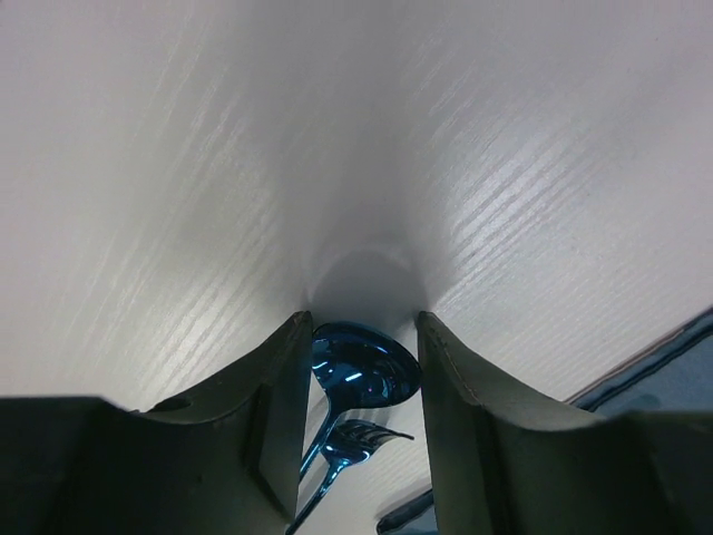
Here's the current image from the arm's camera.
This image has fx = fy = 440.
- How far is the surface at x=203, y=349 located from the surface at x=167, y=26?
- It comes to 105 millimeters.
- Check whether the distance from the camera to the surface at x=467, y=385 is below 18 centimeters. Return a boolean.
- True
